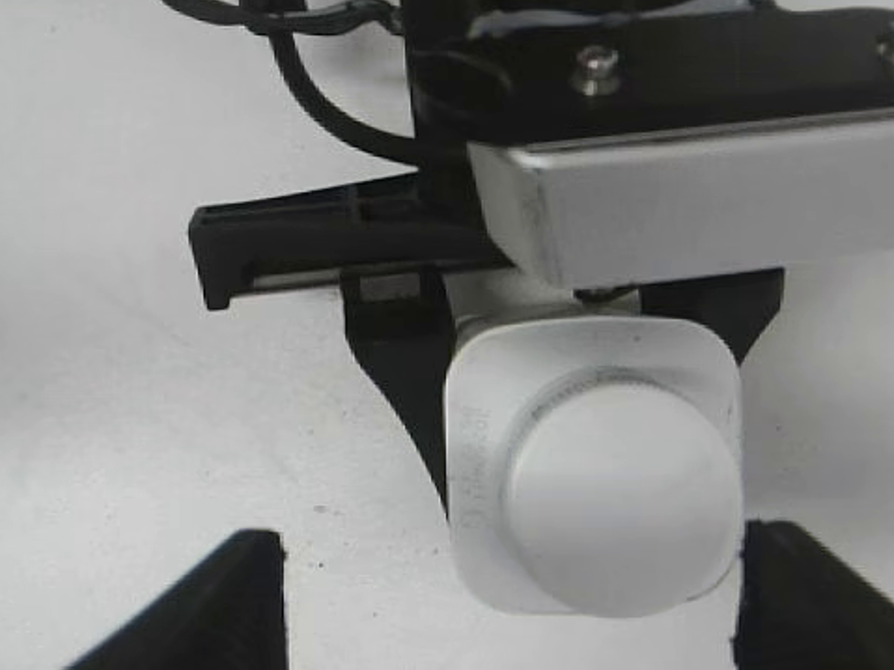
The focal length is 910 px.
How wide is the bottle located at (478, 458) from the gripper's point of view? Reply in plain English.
0.056 m
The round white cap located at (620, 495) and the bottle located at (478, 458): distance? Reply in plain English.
About 0.033 m apart.
